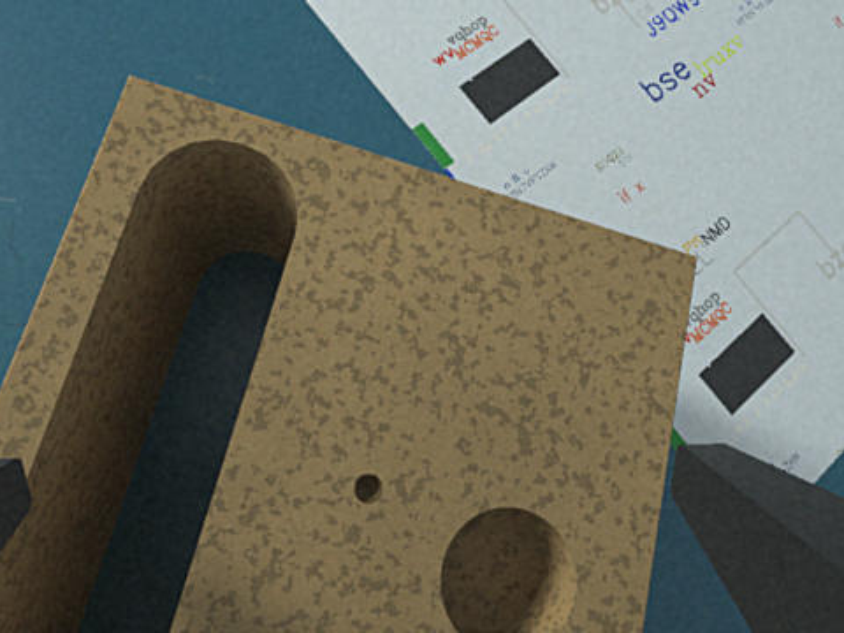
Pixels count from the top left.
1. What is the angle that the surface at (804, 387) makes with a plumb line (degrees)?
90
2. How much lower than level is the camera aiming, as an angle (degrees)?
73
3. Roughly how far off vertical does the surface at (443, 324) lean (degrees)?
90
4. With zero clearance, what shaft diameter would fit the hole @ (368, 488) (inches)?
0.2
